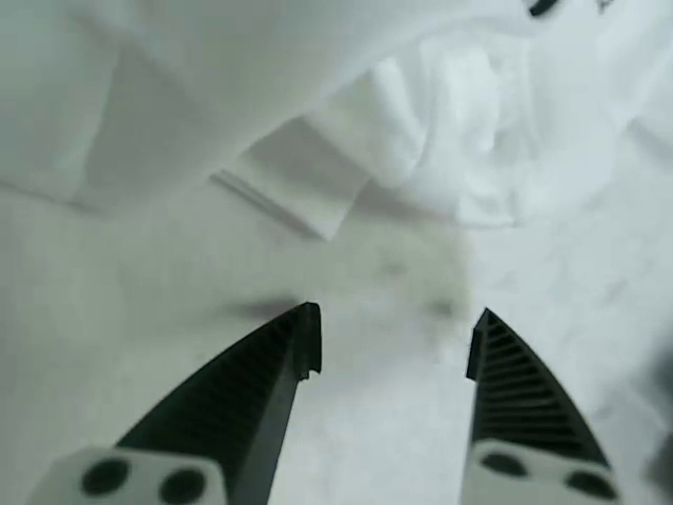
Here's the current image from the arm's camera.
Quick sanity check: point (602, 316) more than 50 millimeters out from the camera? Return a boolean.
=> true
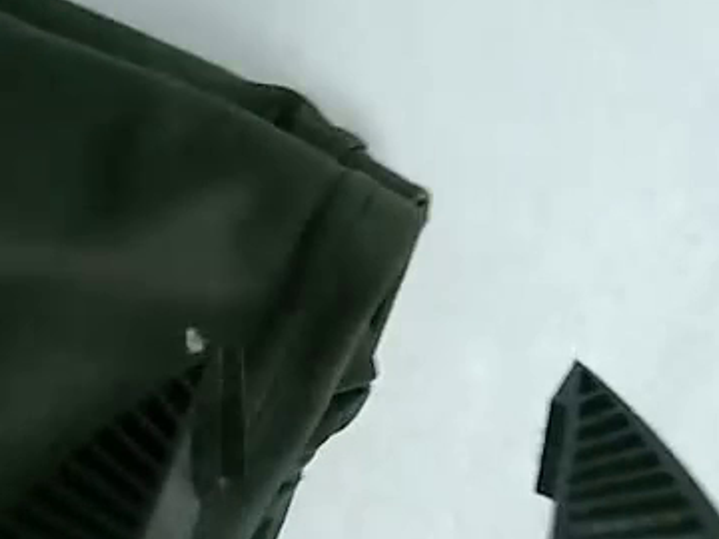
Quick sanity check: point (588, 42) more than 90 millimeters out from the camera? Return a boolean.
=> true
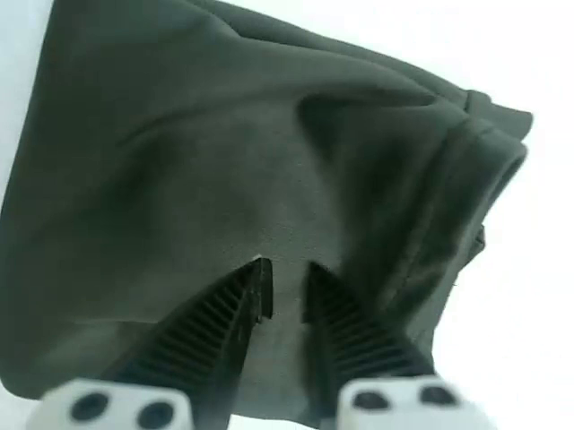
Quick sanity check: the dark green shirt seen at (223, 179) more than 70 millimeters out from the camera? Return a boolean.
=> true
